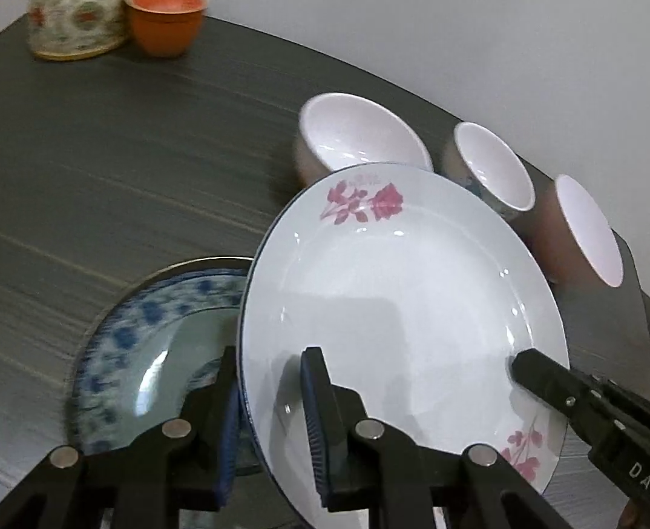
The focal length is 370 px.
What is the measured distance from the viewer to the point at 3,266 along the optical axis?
0.598 feet

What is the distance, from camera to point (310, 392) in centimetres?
9.6

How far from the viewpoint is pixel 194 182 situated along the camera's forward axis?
10.68 inches

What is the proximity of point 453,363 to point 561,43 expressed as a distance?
458mm

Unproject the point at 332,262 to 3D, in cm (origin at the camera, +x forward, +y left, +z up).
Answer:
(14.8, -0.3, 0.1)

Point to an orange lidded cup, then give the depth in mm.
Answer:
(165,18), 269 mm

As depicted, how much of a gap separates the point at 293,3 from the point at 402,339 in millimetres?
417

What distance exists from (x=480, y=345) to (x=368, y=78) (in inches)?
15.26

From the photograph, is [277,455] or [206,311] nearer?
[277,455]

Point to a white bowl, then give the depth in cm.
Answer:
(357, 139), 31.9 cm

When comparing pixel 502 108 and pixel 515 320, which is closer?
pixel 515 320

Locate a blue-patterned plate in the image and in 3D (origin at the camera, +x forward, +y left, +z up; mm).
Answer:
(146, 360), at (193, 101, -56)

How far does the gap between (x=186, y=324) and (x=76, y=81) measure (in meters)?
0.267

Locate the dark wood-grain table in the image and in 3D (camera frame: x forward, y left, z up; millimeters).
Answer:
[37,191], at (214, 210, 54)

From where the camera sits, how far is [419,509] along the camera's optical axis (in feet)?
0.177

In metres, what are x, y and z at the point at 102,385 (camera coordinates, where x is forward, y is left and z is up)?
(0.171, 0.119, -0.067)

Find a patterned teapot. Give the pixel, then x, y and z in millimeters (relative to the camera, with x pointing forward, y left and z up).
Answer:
(76, 3), at (231, 225, 250)

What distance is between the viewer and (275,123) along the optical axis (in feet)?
1.097

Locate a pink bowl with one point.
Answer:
(581,233)

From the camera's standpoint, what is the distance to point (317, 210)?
14.2cm

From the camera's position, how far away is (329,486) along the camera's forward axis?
66 millimetres

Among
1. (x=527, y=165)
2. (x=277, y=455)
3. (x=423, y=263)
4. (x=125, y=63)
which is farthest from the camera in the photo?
(x=527, y=165)

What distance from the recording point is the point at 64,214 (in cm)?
21.7
